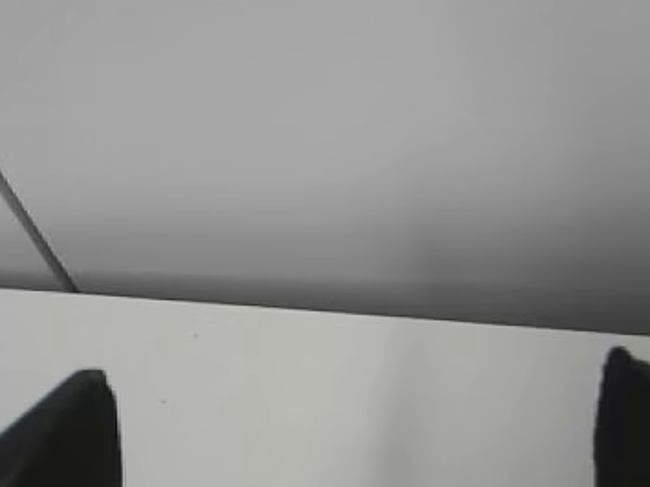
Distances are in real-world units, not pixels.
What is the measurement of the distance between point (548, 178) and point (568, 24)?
2.26 inches

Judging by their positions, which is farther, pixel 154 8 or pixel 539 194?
pixel 539 194

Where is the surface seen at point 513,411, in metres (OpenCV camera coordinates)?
(0.055, 0.049, 0.260)

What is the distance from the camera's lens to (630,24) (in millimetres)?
220

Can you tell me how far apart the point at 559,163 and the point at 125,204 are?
0.146 m

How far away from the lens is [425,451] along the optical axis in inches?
10.13

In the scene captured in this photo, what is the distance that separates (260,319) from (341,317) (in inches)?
1.04

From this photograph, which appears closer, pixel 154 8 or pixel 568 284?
pixel 154 8

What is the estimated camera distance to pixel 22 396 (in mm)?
290

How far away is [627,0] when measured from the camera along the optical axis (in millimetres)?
215

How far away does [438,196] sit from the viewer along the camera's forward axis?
282 millimetres

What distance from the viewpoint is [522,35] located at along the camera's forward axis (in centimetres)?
22.8

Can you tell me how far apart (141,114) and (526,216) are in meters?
0.123

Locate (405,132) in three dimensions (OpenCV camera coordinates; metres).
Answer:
(0.024, -0.032, 0.262)

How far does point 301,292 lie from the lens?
1.101ft

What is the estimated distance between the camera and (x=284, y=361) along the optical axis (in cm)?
28.2

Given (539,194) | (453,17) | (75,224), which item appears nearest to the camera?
(453,17)

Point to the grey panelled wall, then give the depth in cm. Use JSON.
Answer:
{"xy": [416, 50], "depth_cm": 23.7}
